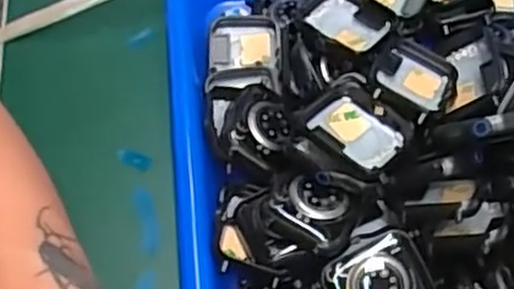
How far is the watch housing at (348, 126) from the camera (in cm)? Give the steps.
Edges: (317, 100), (396, 160)
Physical size ≈ 4.3 cm
Size in the image = √((396 − 317)² + (160 − 100)²) = 99 px
Focal length ≈ 720 px
Depth = focal length × physical size ÷ size in the image = 720 × 4.3 ÷ 99 = 31.3 cm
